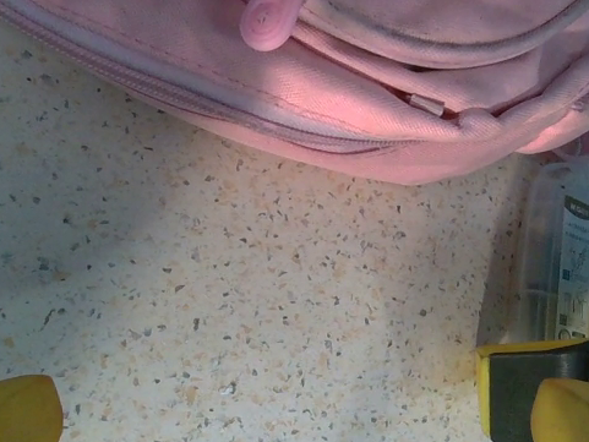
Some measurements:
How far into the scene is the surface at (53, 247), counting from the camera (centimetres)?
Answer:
15.2 cm.
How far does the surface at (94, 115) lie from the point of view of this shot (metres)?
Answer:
0.164 m.
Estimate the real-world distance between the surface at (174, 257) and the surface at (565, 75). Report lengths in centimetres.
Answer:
15.2 cm.
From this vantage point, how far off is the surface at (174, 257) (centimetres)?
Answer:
16.9 cm.
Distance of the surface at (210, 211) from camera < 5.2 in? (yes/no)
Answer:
No.
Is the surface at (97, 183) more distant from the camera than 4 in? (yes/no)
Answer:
Yes.
